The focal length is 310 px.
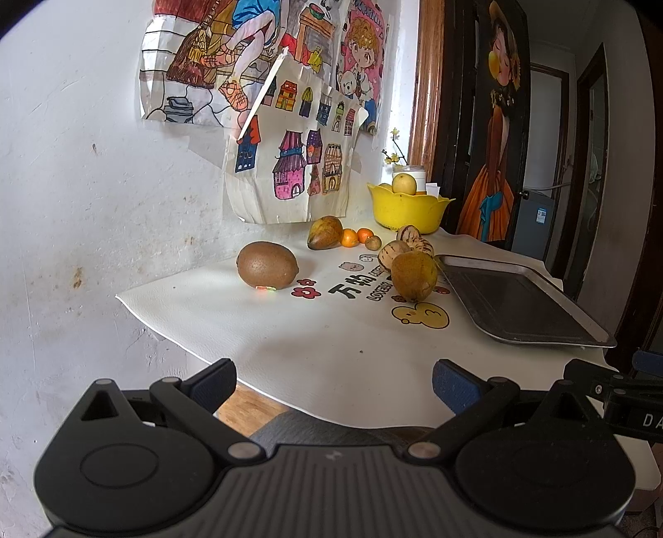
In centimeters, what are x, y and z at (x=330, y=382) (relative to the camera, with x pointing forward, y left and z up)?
(19.6, 0.2, -6.3)

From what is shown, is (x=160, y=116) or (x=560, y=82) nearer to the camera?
(x=160, y=116)

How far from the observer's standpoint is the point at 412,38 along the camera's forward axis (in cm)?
64.9

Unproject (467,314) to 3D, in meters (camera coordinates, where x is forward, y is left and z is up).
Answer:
(0.321, -0.149, -0.031)

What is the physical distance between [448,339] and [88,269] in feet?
1.13

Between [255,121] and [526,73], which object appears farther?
[526,73]

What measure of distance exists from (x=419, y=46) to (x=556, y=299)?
0.76 m

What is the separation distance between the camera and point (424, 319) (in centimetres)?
29.7

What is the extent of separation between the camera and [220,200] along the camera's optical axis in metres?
0.36

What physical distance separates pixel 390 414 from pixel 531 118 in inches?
108.40

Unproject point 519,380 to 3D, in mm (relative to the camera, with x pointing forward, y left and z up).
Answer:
(210, -151, -77)

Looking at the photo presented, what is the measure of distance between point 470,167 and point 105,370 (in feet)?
3.94

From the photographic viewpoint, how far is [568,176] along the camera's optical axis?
185.2 cm

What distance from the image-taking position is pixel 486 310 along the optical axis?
1.101 feet

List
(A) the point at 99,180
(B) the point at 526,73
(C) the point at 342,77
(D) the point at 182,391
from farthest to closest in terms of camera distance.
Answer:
(B) the point at 526,73 → (C) the point at 342,77 → (A) the point at 99,180 → (D) the point at 182,391

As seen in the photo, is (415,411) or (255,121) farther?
(255,121)

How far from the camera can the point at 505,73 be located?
39.05 inches

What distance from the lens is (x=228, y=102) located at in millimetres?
309

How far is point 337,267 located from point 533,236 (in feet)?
6.37

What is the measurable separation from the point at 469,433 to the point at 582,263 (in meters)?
2.60

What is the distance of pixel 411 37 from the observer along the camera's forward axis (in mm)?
648

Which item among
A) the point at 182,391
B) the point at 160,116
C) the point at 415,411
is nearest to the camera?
the point at 182,391

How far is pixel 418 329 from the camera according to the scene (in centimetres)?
27.6
